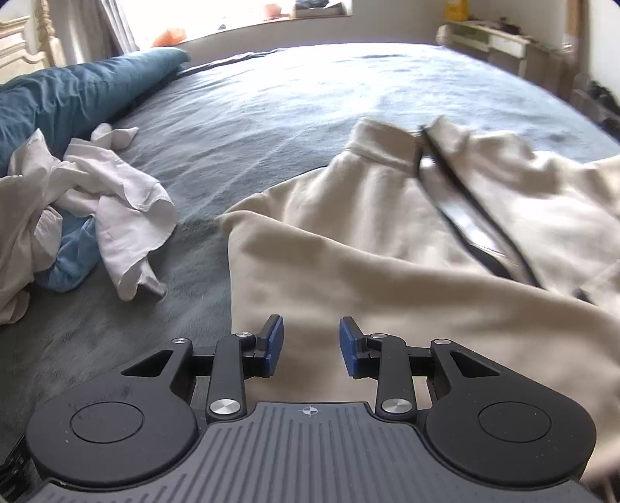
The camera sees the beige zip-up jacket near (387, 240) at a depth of 25.1 cm.
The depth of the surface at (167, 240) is 29.2 cm.
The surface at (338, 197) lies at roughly 28.9 cm from the camera.
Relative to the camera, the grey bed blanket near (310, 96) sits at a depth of 52.2 cm.
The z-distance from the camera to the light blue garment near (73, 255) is 26.5 cm.
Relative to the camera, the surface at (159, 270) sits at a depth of 26.5 cm.
